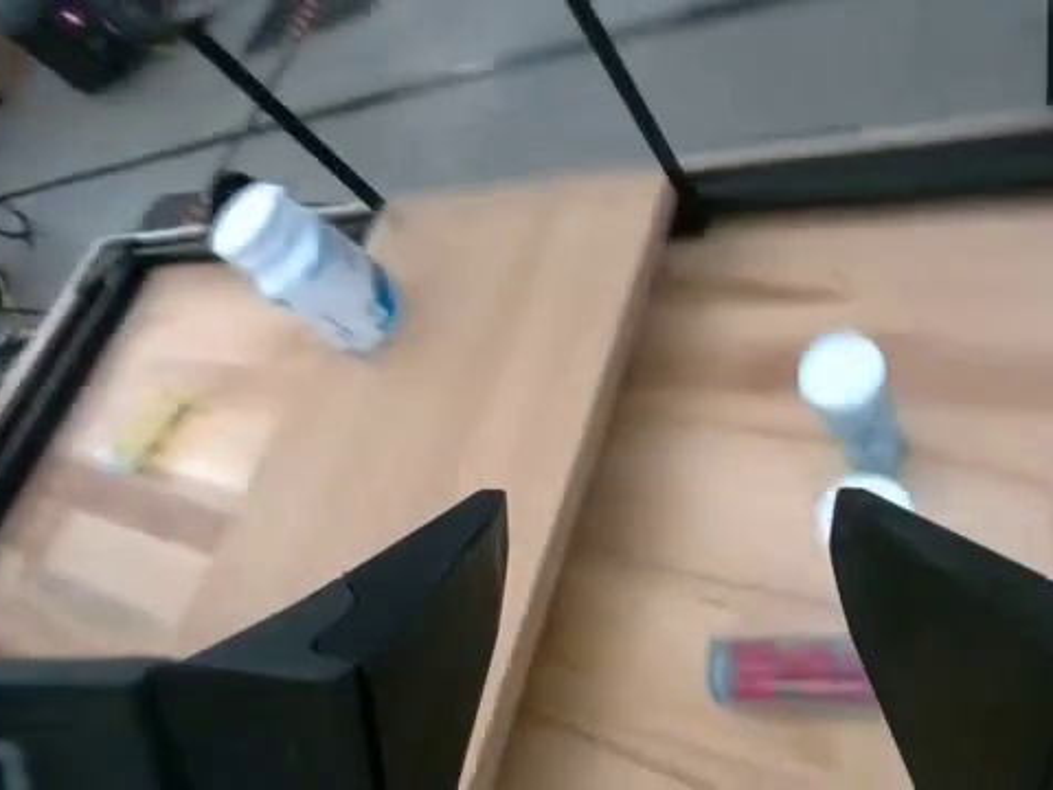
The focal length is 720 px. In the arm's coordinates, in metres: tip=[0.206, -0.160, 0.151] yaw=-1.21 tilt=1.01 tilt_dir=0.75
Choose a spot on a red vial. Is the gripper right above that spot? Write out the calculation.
Red vial: at (797, 672)
Going straight down, the gripper lands at: (904, 681)
Offset right in the image ≈ -0.029 m
Offset up in the image ≈ 0.003 m
Image right, in the arm's axes = (cos(yaw), sin(yaw)) = (cos(-1.21), sin(-1.21)) = (0.353, -0.936)
Image up, in the arm's axes = (-sin(yaw), cos(yaw)) = (0.936, 0.353)
Move = offset right × image right + offset up × image up = -0.029 × (0.353, -0.936) + 0.003 × (0.936, 0.353) = (-0.007, 0.028) m
Goal = tip + move = (0.206, -0.160) + (-0.007, 0.028) = (0.199, -0.132) m
Length of the move = √((-0.007)² + 0.028²) = 0.029 m
Lined up (within 0.02 m)? 0.029 ≥ 0.02, so no
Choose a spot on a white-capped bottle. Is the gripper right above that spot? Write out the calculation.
White-capped bottle: at (850, 396)
Going straight down, the gripper lands at: (904, 681)
Offset right in the image ≈ 0.010 m (measured parallel to the ground, though from here the point appears left of the landing spot)
Offset up in the image ≈ 0.073 m
Image right, in the arm's axes = (cos(yaw), sin(yaw)) = (cos(-1.21), sin(-1.21)) = (0.353, -0.936)
Image up, in the arm's axes = (-sin(yaw), cos(yaw)) = (0.936, 0.353)
Move = offset right × image right + offset up × image up = 0.010 × (0.353, -0.936) + 0.073 × (0.936, 0.353) = (0.072, 0.016) m
Goal = tip + move = (0.206, -0.160) + (0.072, 0.016) = (0.278, -0.144) m
Length of the move = √(0.072² + 0.016²) = 0.074 m
Lined up (within 0.02 m)? 0.074 ≥ 0.02, so no
